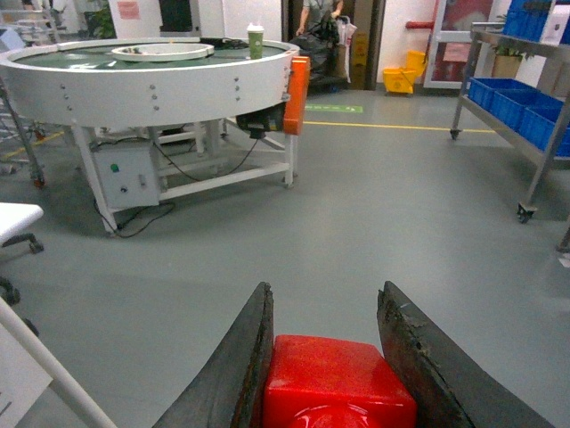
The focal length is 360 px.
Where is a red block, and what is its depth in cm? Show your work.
Location: (333, 378)
Opposite edges: (264, 381), (402, 381)
Size in pixels = 402 - 264 = 138 px
Physical size ~ 3.1 cm
Depth = focal length * physical size / size in pixels = 360 * 3.1 / 138 = 8.1 cm
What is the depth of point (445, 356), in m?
0.070
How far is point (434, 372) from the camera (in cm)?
6.9
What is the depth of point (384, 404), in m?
0.072
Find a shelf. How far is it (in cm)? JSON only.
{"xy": [539, 154], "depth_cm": 194.5}
